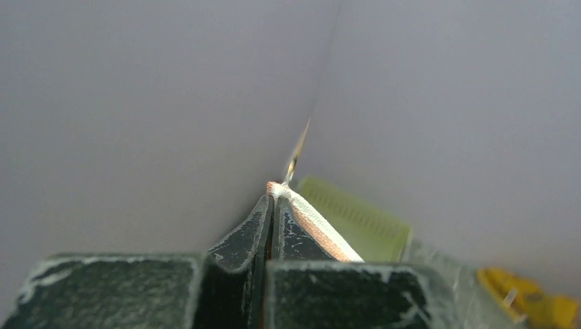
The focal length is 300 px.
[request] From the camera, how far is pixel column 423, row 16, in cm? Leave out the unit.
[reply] 58.3
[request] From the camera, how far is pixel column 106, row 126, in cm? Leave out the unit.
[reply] 26.7
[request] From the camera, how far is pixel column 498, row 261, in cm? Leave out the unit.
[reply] 73.6
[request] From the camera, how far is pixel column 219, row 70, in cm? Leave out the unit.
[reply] 37.4
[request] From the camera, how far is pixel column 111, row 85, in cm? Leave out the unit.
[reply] 25.3
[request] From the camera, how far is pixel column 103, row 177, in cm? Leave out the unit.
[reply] 28.9
